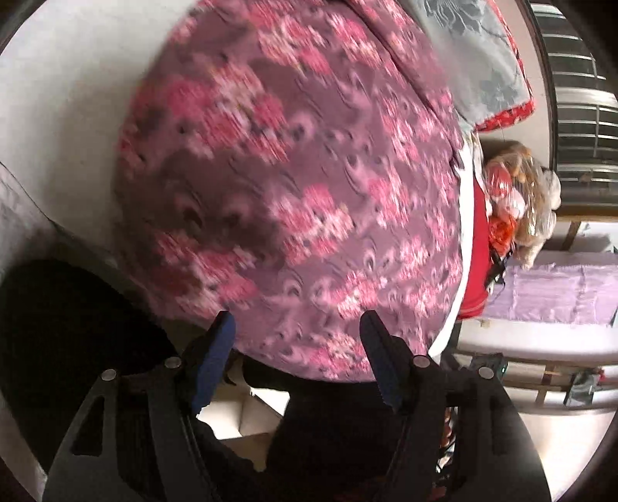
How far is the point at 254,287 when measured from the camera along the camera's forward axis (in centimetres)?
15.4

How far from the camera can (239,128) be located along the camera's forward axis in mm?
108

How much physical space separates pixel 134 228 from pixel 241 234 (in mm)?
62

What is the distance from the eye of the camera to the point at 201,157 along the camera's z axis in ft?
0.347

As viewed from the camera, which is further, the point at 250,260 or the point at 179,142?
the point at 250,260

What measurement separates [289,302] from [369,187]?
104mm

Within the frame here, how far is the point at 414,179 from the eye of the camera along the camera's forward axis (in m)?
0.214

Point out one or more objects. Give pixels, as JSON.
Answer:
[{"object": "white bed sheet", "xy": [70, 89]}, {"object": "lilac-covered bench", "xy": [560, 290]}, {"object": "wrapped plush toy", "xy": [518, 201]}]

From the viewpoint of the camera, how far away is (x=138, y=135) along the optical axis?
0.084 meters

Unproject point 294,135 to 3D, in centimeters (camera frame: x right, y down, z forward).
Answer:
(-0.3, -6.6, 12.1)

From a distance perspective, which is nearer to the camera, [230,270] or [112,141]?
[112,141]

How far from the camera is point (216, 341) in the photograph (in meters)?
0.088

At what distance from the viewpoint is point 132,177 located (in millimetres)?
93

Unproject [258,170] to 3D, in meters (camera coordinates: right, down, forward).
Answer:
(-0.022, -0.045, 0.123)

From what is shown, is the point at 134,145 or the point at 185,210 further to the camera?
the point at 185,210

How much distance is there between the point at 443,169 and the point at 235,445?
598mm

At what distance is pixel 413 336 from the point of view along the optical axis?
11.30 inches

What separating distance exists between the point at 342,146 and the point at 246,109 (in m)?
0.067
